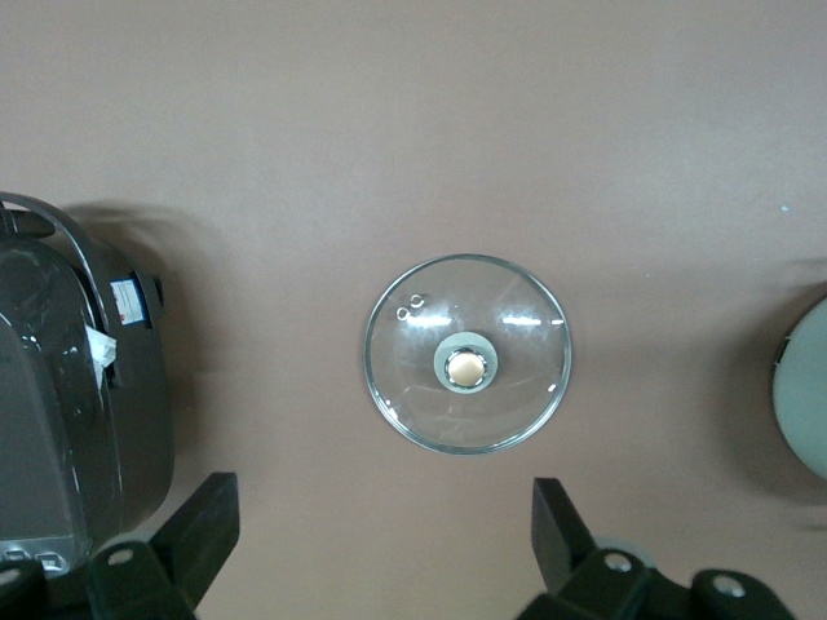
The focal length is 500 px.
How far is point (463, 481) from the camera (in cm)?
61.0
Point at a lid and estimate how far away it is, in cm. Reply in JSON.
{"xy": [469, 339], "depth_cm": 55.1}
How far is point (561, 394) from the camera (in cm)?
58.5
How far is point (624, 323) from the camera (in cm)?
57.3
